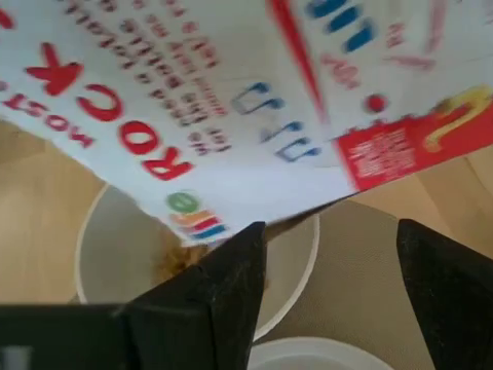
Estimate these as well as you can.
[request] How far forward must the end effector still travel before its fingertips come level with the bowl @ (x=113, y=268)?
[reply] 0.094 m ahead.
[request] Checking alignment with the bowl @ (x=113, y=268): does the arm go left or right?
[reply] It's left for the bowl @ (x=113, y=268).
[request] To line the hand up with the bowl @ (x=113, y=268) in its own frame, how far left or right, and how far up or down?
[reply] It's 0.135 m to the left and 0.076 m down.
